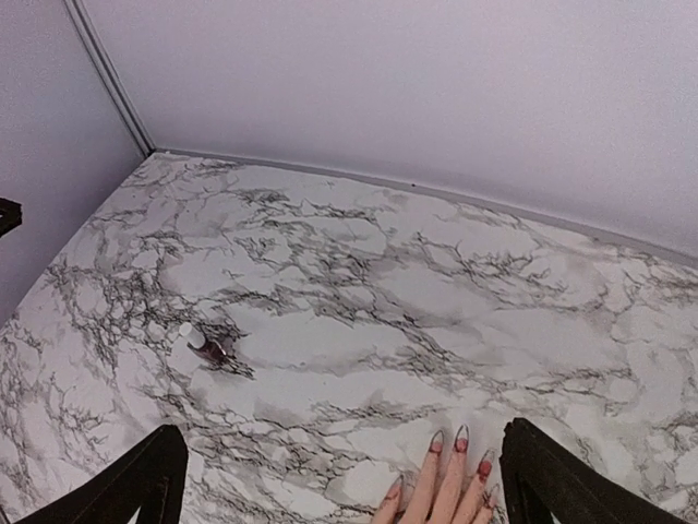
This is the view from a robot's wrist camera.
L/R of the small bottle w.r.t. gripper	Left
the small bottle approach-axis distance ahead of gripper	24.7 cm
